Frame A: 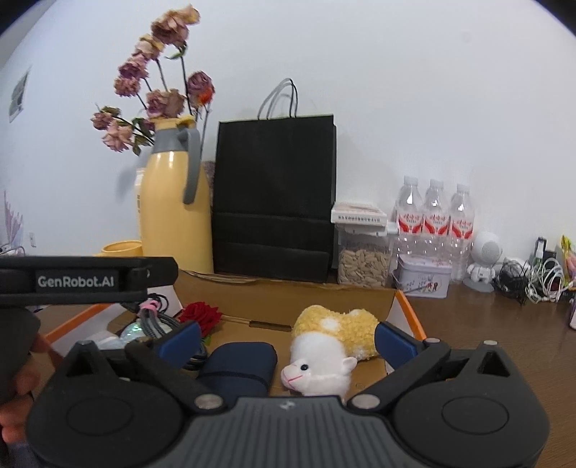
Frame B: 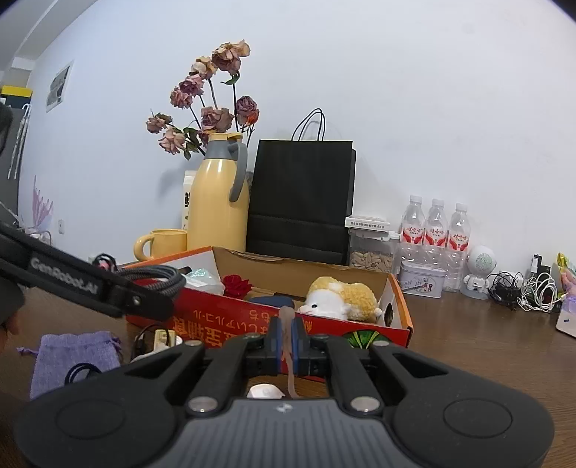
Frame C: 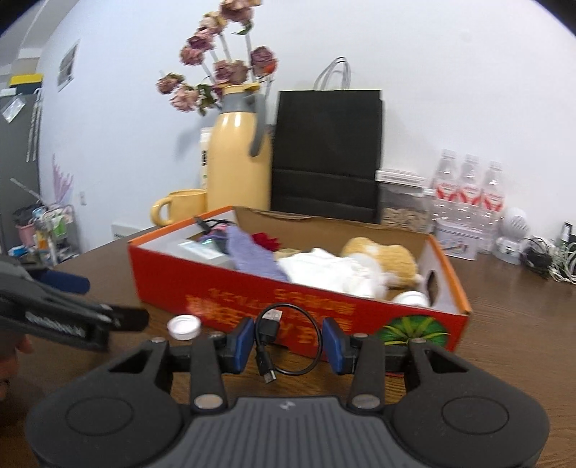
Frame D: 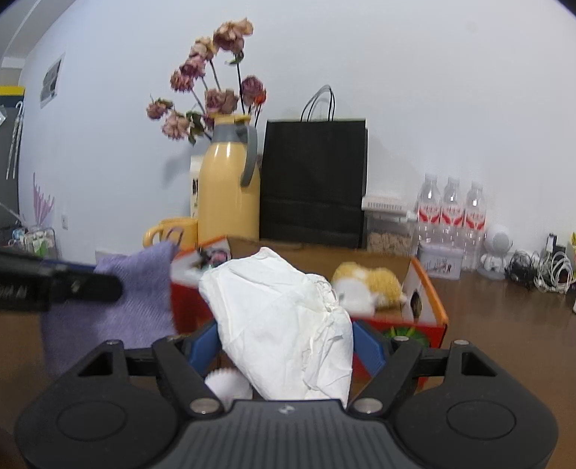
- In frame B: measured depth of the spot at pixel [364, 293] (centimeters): 37.6
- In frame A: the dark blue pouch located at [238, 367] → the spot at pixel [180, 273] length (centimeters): 19.4
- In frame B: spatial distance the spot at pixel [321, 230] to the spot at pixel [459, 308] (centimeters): 36.3
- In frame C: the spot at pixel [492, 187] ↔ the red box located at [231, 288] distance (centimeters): 61.8
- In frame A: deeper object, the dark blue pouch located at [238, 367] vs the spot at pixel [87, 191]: spot at pixel [87, 191]
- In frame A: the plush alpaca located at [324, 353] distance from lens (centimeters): 22.8
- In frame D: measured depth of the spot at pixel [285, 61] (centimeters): 71.1
